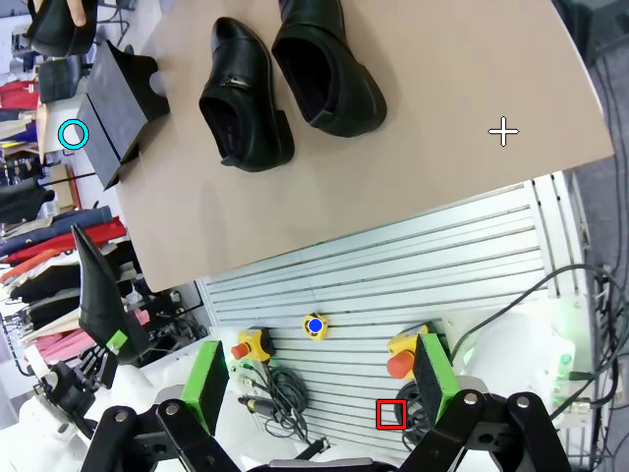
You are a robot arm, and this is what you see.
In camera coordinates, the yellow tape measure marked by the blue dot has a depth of 0.765 meters.
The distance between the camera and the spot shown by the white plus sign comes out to 0.311 meters.
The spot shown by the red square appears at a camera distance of 0.712 meters.
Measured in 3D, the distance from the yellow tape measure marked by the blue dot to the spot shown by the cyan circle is 3.849 meters.
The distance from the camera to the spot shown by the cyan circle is 3.187 meters.
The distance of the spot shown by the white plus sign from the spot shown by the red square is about 0.634 meters.
